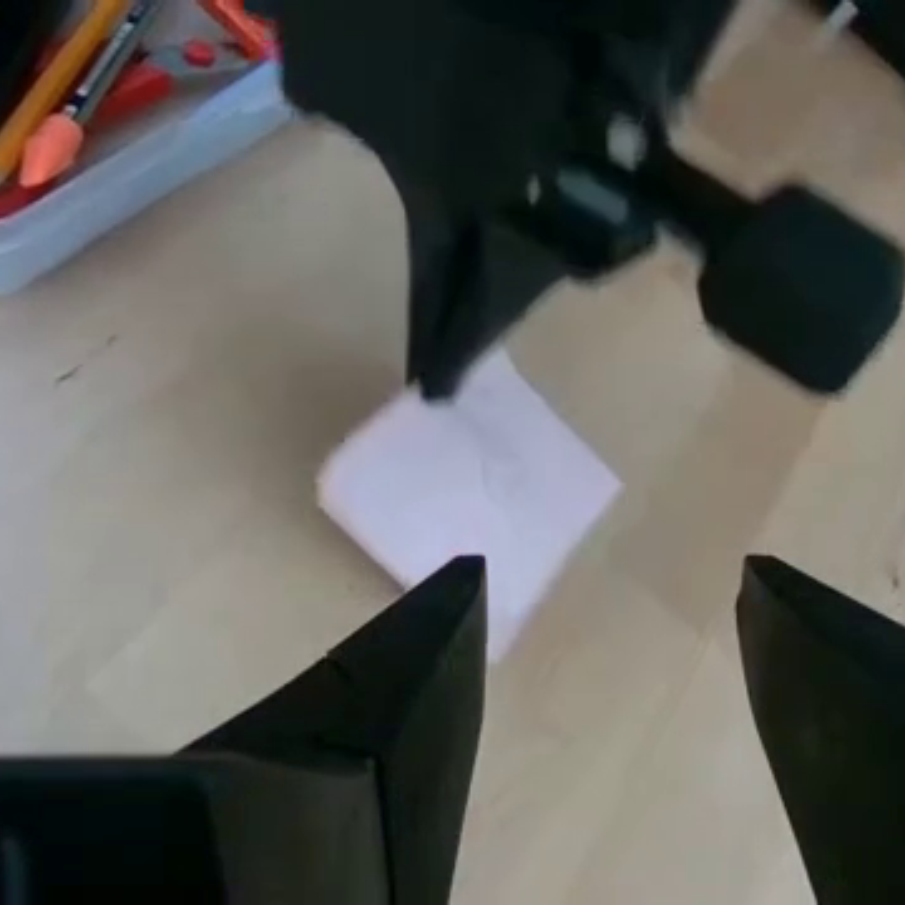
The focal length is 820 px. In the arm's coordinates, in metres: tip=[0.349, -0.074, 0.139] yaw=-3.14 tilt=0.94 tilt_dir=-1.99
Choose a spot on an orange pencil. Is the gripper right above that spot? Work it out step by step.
Orange pencil: at (49, 91)
Going straight down, the gripper lands at: (307, 750)
Gap right in the picture ≈ -0.109 m
Gap up in the picture ≈ 0.176 m
Picture right, in the arm's axes = (cos(yaw), sin(yaw)) = (cos(-3.14), sin(-3.14)) = (-1.000, -0.002)
Picture up, in the arm's axes = (-sin(yaw), cos(yaw)) = (0.002, -1.000)
Move = gap right × picture right + gap up × picture up = -0.109 × (-1.000, -0.002) + 0.176 × (0.002, -1.000) = (0.109, -0.176) m
New position = tip + move = (0.349, -0.074) + (0.109, -0.176) = (0.458, -0.250) m
Length of the move = √(0.109² + (-0.176)²) = 0.207 m
Lined up (within 0.02 m)? 0.207 ≥ 0.02, so no
